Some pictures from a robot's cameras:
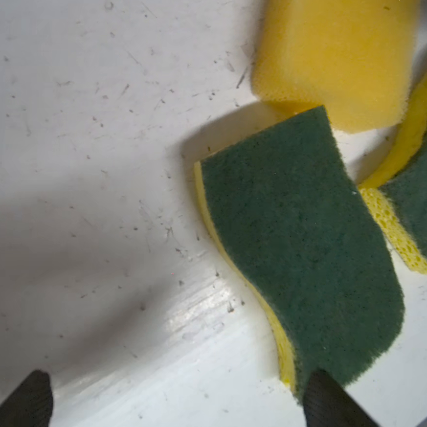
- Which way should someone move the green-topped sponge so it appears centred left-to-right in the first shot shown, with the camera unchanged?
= left
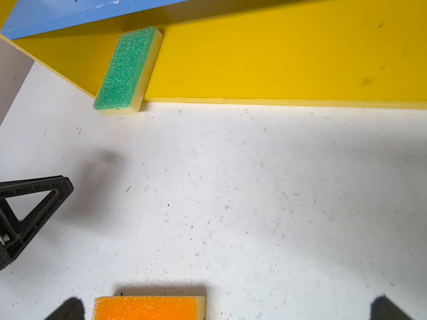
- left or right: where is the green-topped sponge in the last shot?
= left
